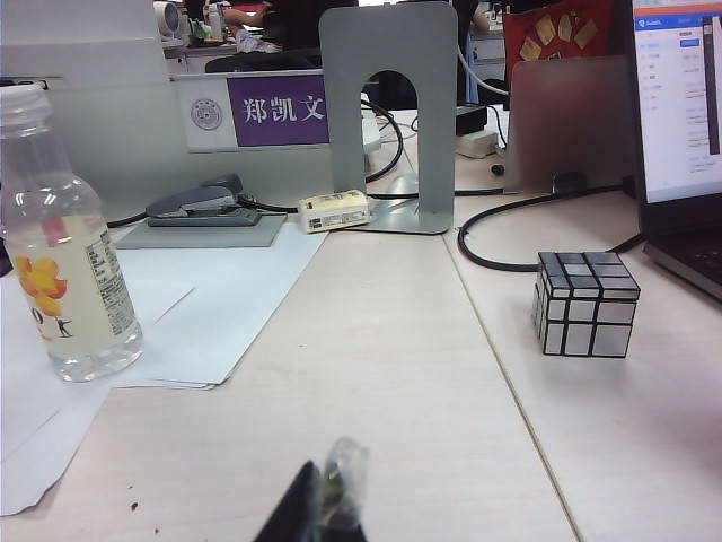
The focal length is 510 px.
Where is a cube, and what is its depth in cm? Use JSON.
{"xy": [584, 290], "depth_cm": 35.2}
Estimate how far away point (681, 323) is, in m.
0.406
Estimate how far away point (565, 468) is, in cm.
28.9
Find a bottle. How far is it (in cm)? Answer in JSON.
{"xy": [53, 228], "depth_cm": 33.1}
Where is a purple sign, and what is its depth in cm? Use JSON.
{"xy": [279, 110], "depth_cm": 60.9}
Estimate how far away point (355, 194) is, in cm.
62.2
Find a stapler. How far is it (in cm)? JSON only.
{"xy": [209, 203], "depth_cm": 62.0}
